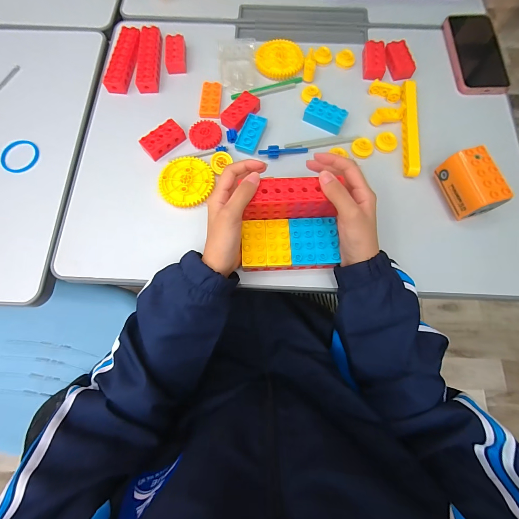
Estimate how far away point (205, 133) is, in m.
0.402
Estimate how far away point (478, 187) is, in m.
0.327
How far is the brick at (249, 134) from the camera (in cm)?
40.9
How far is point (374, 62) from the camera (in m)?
0.432
